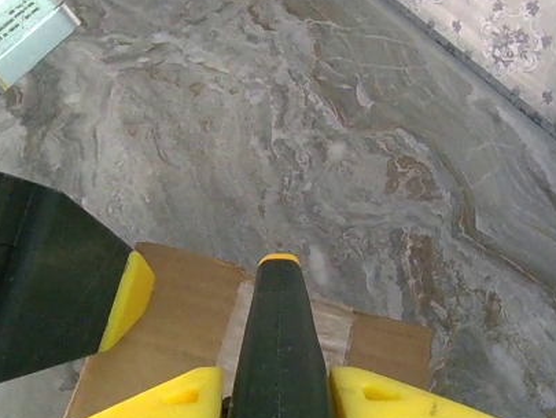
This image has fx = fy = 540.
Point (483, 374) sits 388 mm from the camera.
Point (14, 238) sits 163 mm from the camera.
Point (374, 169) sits 466 mm from the camera.
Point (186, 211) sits 429 mm from the camera.
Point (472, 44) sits 542 mm from the camera.
